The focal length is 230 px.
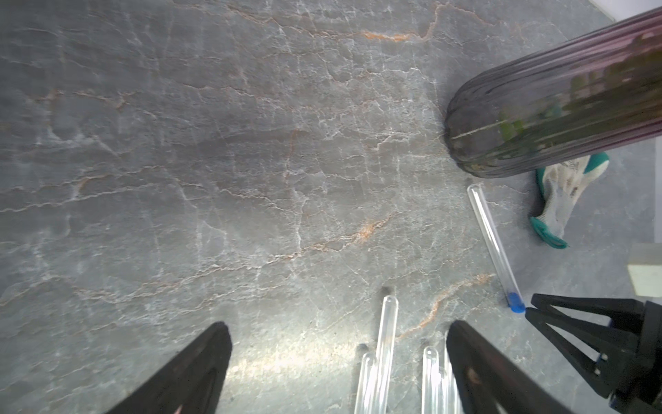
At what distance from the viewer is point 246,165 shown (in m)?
0.170

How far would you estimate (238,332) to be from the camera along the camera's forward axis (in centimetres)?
16.7

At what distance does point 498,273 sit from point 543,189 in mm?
128

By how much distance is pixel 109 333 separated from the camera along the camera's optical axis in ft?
0.458

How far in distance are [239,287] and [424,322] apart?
18.1cm

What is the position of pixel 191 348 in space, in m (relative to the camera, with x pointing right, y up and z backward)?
(-0.048, -0.045, -0.078)

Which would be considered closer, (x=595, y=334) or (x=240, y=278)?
(x=240, y=278)

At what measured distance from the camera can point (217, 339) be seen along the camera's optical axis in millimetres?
88

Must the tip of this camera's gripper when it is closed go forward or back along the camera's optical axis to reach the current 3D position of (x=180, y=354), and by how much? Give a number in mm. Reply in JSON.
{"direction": "back", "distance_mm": 20}

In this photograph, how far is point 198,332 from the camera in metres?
0.158

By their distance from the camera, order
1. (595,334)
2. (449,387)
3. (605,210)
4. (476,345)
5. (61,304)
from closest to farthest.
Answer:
(476,345) → (61,304) → (595,334) → (449,387) → (605,210)

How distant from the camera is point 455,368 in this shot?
0.291 feet

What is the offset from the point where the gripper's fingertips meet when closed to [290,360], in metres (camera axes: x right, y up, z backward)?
(-0.034, -0.064, -0.086)

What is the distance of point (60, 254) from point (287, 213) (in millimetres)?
131

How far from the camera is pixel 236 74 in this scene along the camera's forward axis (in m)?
0.168

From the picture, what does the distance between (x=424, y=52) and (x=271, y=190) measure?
0.665 feet

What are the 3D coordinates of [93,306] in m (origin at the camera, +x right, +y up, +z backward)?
(-0.142, -0.056, -0.137)

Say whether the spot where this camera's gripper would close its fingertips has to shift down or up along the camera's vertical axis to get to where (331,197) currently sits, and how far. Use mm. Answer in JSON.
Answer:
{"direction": "up", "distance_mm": 56}

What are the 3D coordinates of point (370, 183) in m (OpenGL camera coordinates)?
(0.034, 0.018, -0.210)

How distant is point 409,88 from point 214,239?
0.214 meters

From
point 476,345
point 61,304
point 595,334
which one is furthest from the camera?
point 595,334

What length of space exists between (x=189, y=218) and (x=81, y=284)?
6.4 cm

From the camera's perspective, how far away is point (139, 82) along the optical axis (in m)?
0.146

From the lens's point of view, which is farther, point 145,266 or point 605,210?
point 605,210

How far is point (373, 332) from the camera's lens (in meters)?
0.211

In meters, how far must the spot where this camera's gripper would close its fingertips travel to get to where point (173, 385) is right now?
0.054
